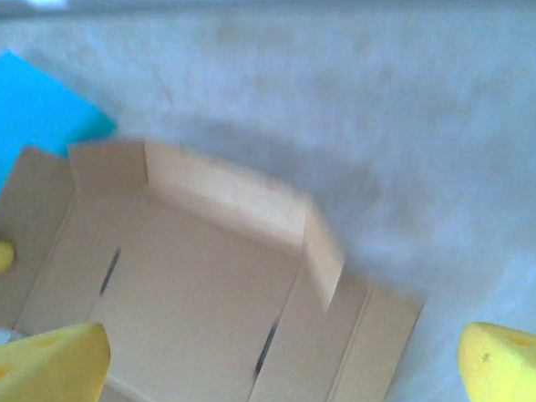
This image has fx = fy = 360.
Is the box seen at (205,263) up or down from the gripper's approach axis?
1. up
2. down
2. down

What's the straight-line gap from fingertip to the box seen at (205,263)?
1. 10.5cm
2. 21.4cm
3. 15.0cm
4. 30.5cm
2. 21.4cm

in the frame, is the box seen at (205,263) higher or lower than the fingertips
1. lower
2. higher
2. higher

